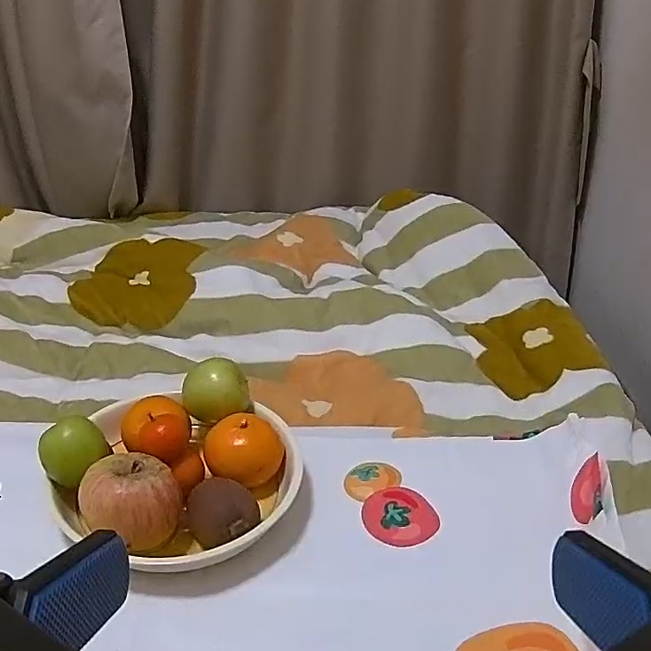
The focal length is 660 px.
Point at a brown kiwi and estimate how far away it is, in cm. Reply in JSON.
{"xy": [222, 511], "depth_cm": 44.2}
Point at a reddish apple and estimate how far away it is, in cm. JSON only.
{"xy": [129, 502], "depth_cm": 41.6}
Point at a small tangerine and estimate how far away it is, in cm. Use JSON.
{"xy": [186, 469], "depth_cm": 48.4}
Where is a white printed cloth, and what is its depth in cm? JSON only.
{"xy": [344, 598], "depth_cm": 43.3}
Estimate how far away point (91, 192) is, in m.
1.362
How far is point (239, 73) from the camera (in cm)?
133.2
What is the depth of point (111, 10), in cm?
111.4
